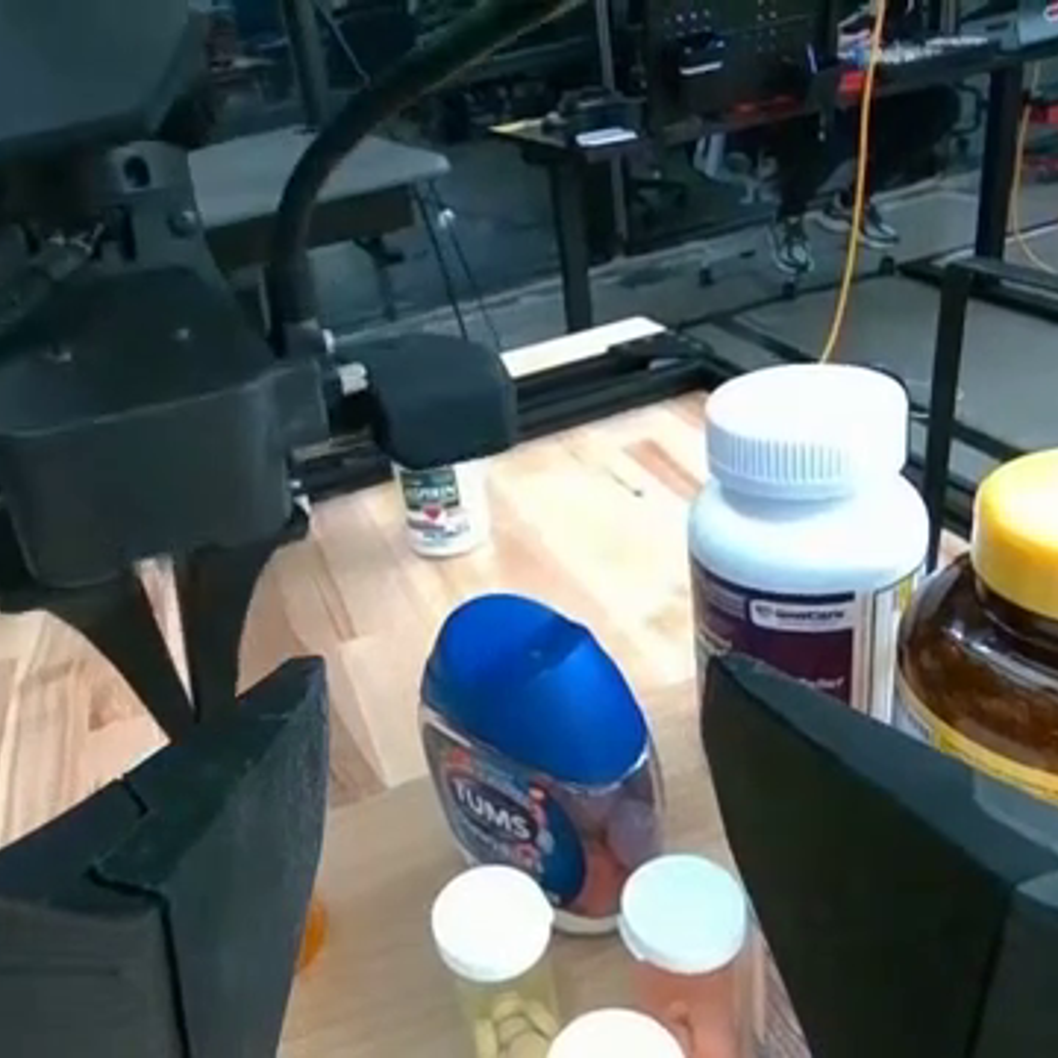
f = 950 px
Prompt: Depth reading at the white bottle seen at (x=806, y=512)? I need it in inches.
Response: Roughly 9.5 inches.

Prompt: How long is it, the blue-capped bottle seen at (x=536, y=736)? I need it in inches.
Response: Roughly 3.7 inches.

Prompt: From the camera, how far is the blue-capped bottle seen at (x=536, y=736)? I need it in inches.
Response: Roughly 9.1 inches.

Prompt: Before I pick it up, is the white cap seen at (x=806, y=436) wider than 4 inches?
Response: No.

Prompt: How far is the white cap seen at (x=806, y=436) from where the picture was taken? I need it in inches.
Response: Roughly 9.3 inches.

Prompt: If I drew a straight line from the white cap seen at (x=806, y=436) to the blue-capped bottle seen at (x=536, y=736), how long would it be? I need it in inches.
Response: Roughly 3.9 inches.

